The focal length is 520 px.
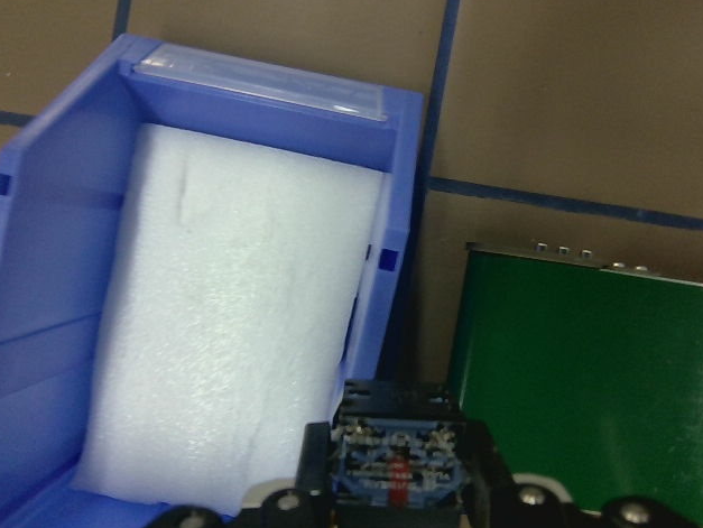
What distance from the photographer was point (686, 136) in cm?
38.6

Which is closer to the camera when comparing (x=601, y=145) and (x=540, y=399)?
(x=540, y=399)

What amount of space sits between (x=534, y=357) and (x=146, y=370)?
0.259 m

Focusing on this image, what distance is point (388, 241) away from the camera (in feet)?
0.821

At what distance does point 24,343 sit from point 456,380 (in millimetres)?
251

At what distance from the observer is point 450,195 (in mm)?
388

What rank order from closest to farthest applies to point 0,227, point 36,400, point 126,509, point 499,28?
point 0,227 < point 36,400 < point 126,509 < point 499,28

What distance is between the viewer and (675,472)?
1.060 feet

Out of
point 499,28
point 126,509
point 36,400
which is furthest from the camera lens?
point 499,28

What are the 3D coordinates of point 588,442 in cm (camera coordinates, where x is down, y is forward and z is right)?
(11.2, 32.4, 14.8)

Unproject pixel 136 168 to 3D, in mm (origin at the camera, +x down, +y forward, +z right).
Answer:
(-66, 359, -148)

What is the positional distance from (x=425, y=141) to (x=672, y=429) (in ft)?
0.824

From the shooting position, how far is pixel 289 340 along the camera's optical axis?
14.19 inches

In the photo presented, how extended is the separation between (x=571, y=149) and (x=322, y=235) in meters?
0.197

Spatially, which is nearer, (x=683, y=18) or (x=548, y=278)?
(x=548, y=278)

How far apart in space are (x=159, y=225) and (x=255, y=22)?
6.48 inches

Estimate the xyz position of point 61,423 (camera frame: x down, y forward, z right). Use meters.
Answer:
(0.104, 0.339, -0.190)

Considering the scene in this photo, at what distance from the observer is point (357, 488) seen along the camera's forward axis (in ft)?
0.432

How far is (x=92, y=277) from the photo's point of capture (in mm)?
340

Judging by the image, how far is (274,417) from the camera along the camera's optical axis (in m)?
0.362

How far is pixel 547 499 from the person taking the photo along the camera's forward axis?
0.110 m

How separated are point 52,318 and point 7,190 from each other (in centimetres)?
8.8
